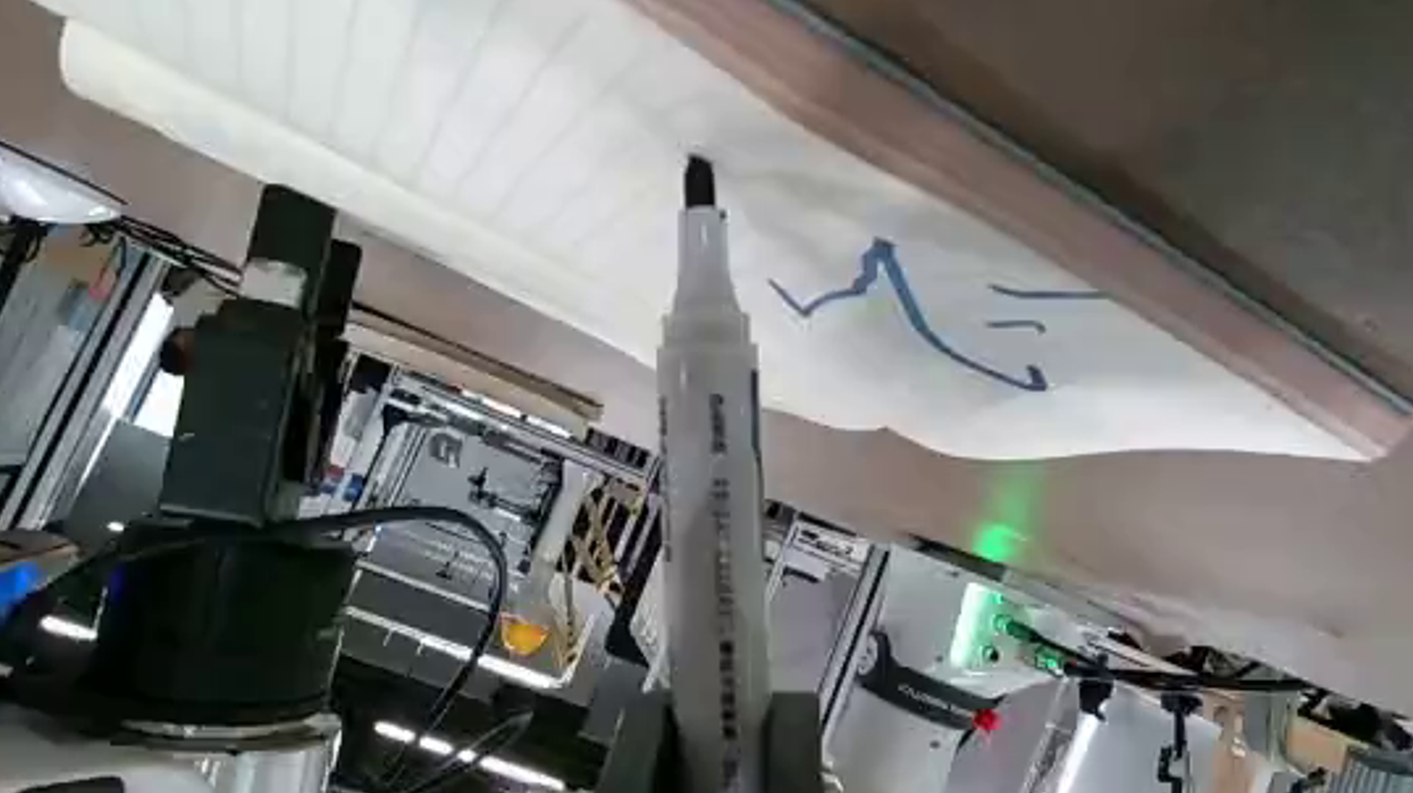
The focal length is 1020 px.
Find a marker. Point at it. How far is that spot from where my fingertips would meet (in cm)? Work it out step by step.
Where the fingertips would meet: pixel (730, 733), depth ≈ 15.6 cm
Marker: pixel (710, 374), depth ≈ 13.4 cm
Forward = object depth - fingertip depth = 13.4 - 15.6 = -2.2 cm
Right of the fingertips ≈ -0.1 cm
Down from the fingertips ≈ -5.5 cm
Straight-line distance = √(forward² + right² + down²) = √((-2.2)² + (-0.1)² + (-5.5)²) = 5.9 cm
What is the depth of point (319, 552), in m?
0.339
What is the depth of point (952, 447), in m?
0.260
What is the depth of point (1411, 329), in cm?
12.5
